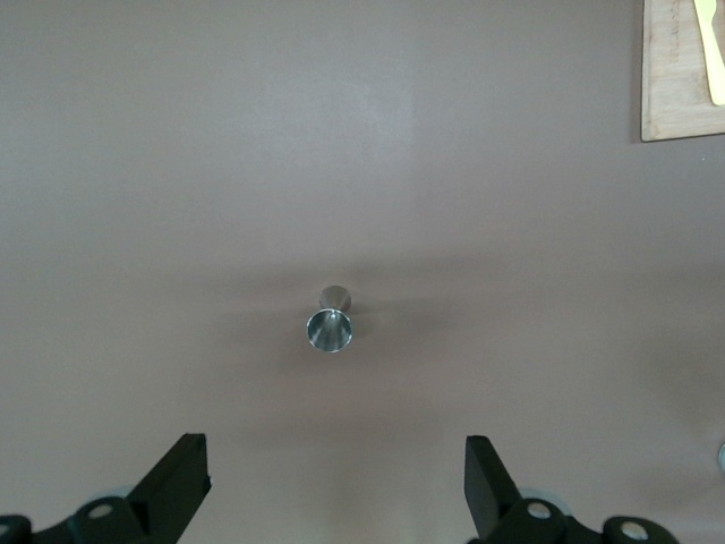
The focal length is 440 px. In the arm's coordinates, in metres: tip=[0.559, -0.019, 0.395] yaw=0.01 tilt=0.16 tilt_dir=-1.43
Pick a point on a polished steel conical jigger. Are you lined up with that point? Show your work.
Polished steel conical jigger: pixel (329, 328)
Where the gripper would land: (350, 248)
Gap right in the picture ≈ -0.024 m
Gap up in the picture ≈ -0.064 m
Picture right, in the arm's axes = (cos(yaw), sin(yaw)) = (cos(0.01), sin(0.01)) = (1.000, 0.010)
Picture up, in the arm's axes = (-sin(yaw), cos(yaw)) = (-0.010, 1.000)
Move = gap right × picture right + gap up × picture up = -0.024 × (1.000, 0.010) + (-0.064) × (-0.010, 1.000) = (-0.023, -0.064) m
Goal = tip + move = (0.559, -0.019) + (-0.023, -0.064) = (0.536, -0.083) m
Length of the move = √((-0.023)² + (-0.064)²) = 0.068 m
Lined up (within 0.02 m)? 0.068 ≥ 0.02, so no
